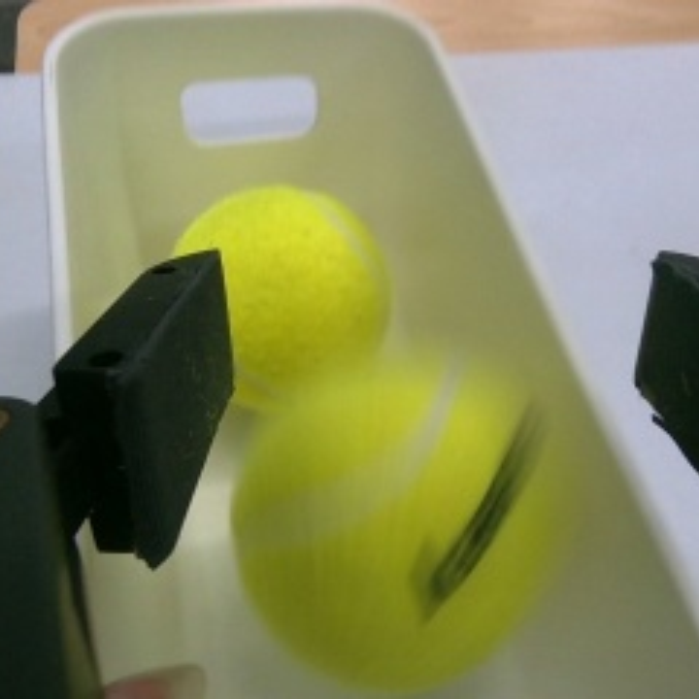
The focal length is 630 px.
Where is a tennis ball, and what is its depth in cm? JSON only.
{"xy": [307, 295], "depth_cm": 16.8}
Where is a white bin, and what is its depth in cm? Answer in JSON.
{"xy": [607, 642], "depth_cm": 12.3}
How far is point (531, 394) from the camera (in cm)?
13.6
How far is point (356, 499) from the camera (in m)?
0.118
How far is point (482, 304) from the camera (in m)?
0.157
